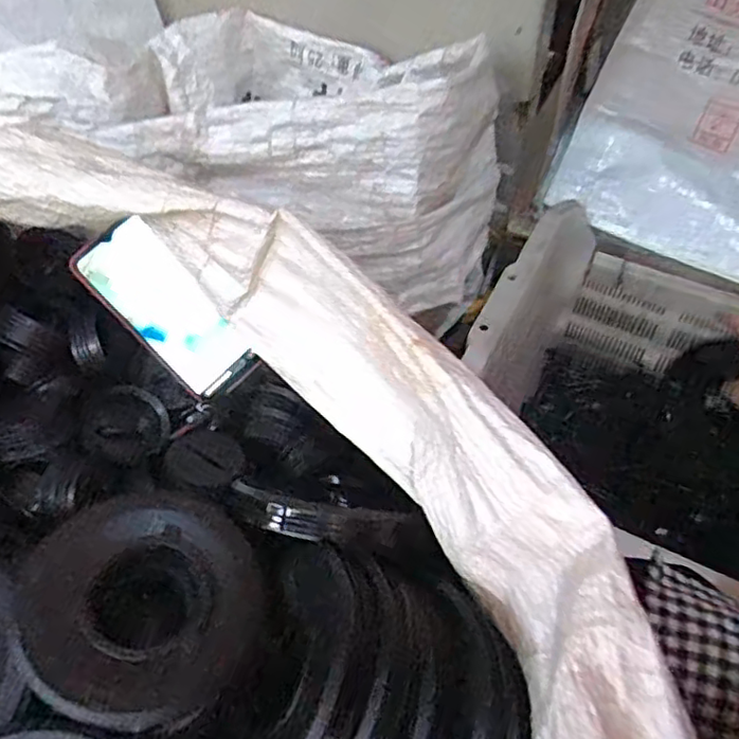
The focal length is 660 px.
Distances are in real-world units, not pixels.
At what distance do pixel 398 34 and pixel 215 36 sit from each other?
13.95 inches

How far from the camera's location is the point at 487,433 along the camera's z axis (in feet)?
1.155

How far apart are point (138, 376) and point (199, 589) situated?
0.750 feet

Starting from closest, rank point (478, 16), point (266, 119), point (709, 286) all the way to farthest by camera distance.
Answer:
point (266, 119), point (709, 286), point (478, 16)

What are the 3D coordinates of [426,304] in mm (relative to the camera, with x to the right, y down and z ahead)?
(62, -71, 721)

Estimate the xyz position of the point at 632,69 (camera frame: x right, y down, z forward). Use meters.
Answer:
(0.351, -0.400, 0.878)

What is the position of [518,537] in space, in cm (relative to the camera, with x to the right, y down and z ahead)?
(7.9, 8.9, 34.9)

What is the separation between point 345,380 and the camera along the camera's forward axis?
0.441 m

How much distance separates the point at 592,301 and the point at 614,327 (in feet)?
0.178

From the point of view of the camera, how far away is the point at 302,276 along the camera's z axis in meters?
0.435

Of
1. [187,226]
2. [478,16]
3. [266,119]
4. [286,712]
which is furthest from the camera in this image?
[478,16]

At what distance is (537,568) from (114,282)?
1.292ft

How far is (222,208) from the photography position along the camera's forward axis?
41.9 centimetres

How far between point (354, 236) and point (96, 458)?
0.328 meters

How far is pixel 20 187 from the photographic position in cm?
44.4

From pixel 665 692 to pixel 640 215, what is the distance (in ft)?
2.308

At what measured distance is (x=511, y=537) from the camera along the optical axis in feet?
1.151

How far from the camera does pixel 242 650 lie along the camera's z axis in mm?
358

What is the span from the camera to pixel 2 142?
45.2 cm

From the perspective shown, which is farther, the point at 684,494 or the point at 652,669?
the point at 684,494

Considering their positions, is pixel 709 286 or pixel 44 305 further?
pixel 709 286

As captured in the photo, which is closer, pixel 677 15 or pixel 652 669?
pixel 652 669

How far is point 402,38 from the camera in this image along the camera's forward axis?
1.159 meters
